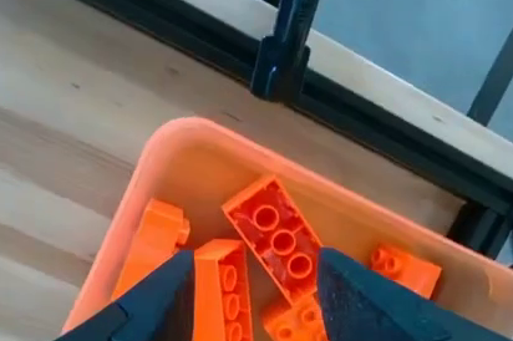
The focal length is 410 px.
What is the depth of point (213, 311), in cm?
20.2
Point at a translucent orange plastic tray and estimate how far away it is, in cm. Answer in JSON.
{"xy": [202, 163], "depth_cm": 22.3}
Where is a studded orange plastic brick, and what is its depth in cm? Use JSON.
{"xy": [262, 213], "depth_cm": 21.1}
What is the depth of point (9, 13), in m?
0.205
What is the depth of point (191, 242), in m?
0.230
